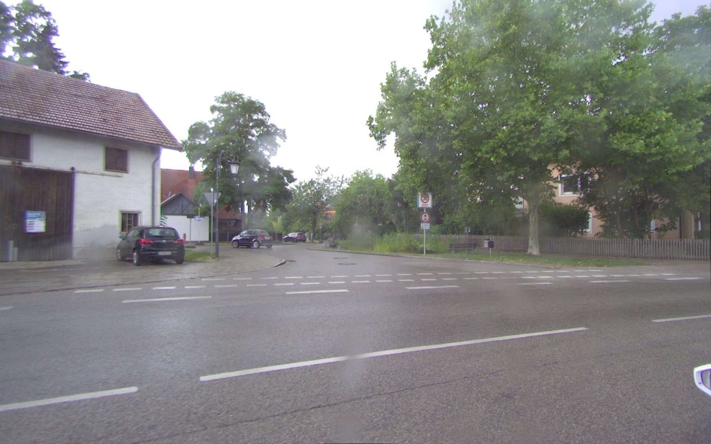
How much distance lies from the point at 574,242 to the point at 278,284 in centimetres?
1914

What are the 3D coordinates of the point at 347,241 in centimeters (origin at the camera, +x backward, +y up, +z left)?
(-2895, -124, 87)

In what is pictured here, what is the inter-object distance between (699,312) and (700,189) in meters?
13.3

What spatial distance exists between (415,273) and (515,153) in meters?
8.44

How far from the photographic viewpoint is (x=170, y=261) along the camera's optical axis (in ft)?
46.1

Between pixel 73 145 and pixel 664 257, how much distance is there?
27.0m

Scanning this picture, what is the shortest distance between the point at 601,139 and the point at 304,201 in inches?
1259

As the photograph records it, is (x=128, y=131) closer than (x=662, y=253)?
Yes

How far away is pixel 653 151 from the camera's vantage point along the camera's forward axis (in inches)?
561

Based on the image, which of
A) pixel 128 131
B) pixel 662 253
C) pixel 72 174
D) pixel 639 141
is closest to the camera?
pixel 639 141

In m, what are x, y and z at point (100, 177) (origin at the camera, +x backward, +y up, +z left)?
(-16.27, 2.04, 11.51)

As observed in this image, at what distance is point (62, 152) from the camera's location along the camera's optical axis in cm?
1522

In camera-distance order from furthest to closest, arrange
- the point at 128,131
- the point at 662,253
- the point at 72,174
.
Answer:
the point at 662,253
the point at 128,131
the point at 72,174

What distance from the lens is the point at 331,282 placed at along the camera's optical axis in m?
9.10

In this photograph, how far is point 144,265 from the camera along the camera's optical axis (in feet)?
40.6

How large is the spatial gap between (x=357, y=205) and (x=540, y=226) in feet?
103

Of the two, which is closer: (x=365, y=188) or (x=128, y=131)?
(x=128, y=131)

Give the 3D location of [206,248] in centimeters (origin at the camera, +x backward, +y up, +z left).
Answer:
(-1822, -114, 761)

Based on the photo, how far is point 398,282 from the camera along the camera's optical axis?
9403mm

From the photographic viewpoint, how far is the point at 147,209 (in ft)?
58.0

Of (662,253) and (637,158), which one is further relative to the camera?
(662,253)

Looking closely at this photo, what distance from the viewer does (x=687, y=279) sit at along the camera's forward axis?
10651 millimetres

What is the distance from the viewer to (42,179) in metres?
14.7
